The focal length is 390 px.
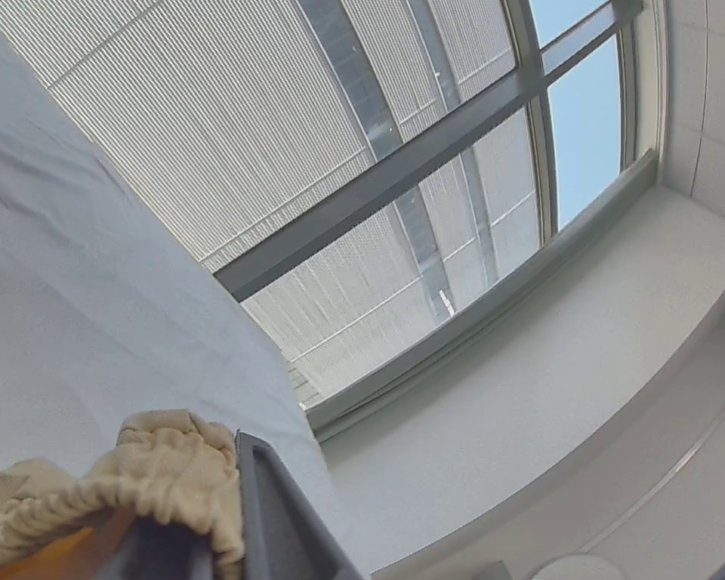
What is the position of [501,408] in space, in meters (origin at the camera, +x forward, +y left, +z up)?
(2.023, -0.718, -0.592)

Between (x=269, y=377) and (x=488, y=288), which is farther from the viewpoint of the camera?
(x=488, y=288)

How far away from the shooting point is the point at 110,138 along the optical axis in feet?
3.13

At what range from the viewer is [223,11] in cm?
92.5

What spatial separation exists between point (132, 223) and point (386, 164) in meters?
1.05

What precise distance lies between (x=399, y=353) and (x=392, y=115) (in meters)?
1.29

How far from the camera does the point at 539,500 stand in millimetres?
2293

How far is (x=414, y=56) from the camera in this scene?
1377 mm

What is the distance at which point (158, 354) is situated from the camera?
23.90 inches

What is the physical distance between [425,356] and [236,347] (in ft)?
4.04

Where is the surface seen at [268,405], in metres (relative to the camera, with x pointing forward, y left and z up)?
(1.068, 0.247, -0.328)

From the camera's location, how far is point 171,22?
0.86 m

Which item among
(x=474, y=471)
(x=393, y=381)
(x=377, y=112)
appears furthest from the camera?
(x=393, y=381)

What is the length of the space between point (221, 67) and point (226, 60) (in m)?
0.03

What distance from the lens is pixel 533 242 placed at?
2.41m

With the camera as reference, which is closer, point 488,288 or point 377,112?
point 377,112

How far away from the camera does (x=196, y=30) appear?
915mm

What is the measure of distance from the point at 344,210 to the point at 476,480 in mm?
1411

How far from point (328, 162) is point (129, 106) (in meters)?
0.76

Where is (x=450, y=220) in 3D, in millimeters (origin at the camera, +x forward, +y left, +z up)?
(1870, -416, 310)

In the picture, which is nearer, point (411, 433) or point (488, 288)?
point (411, 433)

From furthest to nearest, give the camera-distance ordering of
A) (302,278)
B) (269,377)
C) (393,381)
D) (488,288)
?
(488,288)
(393,381)
(302,278)
(269,377)

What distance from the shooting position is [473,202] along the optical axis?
188.9cm
